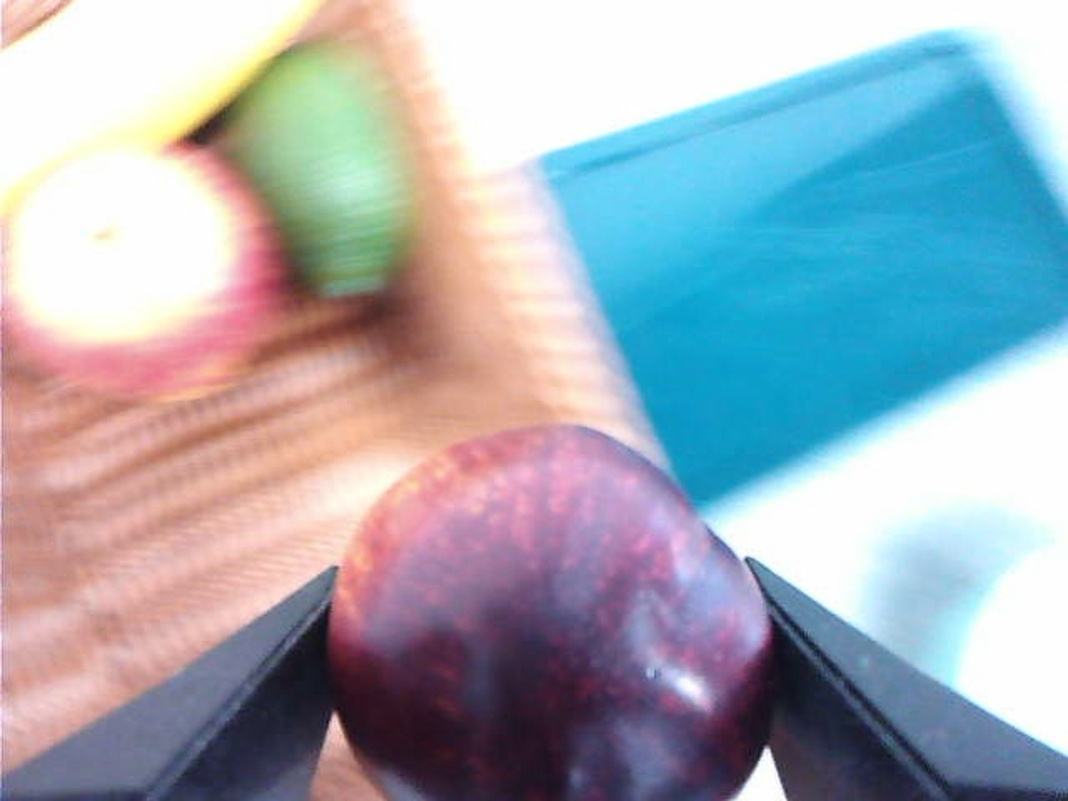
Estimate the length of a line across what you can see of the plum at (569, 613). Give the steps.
True size ≈ 5.7 cm
Edges: (329, 613), (766, 613)
Apparent size = 766 - 329 = 437 px
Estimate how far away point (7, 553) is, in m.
0.22
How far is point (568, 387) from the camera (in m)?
0.23
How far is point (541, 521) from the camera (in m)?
0.09
